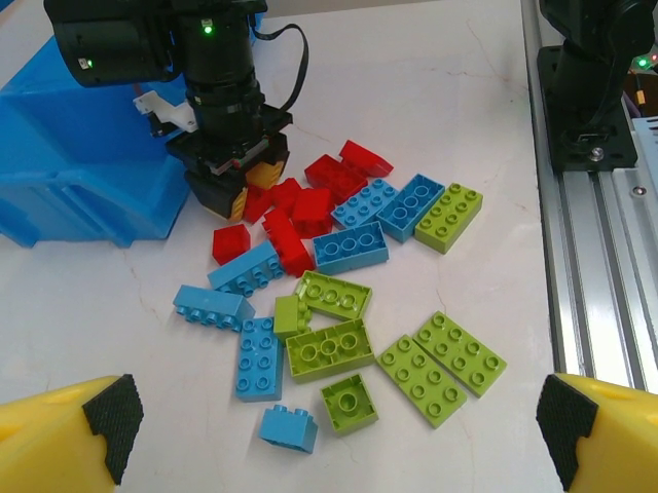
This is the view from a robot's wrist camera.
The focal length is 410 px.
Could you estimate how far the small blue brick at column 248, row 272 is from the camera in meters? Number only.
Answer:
0.357
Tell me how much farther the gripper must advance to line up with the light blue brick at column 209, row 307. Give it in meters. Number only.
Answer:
0.214
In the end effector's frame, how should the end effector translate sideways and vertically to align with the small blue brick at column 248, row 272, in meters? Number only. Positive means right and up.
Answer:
[-0.075, -0.104]
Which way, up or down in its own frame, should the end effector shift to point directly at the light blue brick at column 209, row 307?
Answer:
down
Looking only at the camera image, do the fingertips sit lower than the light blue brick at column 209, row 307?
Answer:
yes
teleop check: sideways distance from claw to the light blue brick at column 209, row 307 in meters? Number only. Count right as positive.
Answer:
-0.104
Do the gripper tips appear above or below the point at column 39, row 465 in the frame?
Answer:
above
